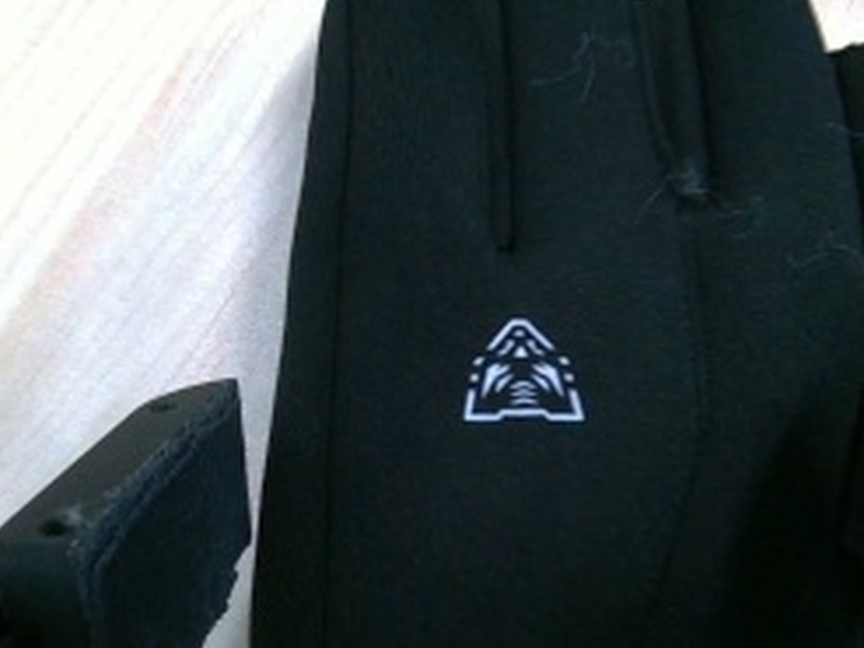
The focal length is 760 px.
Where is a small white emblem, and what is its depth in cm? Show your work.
Position in the image: (522, 383)
Edge pixels: (473, 371), (568, 371)
Size in pixels = 568 − 473 = 95 px
Physical size ≈ 1.3 cm
Depth = focal length × physical size / size in pixels = 760 × 1.3 / 95 = 10.4 cm
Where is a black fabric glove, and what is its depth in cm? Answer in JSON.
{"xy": [631, 243], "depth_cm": 11.5}
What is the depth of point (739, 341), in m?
0.109
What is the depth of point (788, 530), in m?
0.099
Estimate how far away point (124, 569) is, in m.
0.067
